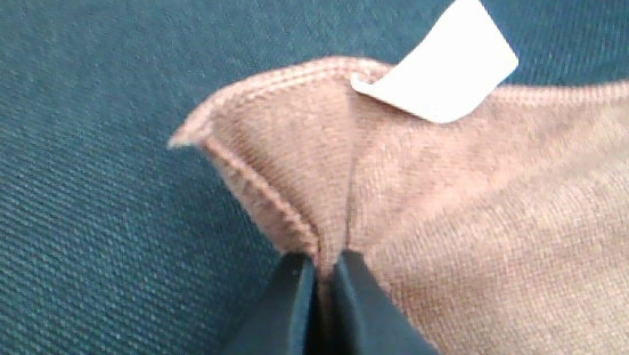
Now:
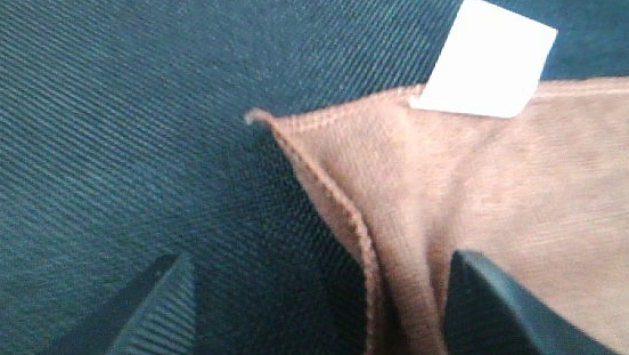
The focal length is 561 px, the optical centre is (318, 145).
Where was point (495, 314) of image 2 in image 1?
on the gripper
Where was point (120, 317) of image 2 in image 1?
on the gripper
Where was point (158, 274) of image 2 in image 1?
on the gripper
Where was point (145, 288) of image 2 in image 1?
on the gripper
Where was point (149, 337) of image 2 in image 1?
on the gripper
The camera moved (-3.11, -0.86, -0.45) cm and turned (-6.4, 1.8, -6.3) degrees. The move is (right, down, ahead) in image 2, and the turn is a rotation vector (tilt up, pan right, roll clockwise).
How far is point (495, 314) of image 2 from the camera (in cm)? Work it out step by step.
In image 1: it moves with the camera, so can't triangulate
Depth ≈ 9.4 cm
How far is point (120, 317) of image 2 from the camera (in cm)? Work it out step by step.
In image 1: it moves with the camera, so can't triangulate
Depth ≈ 8.9 cm
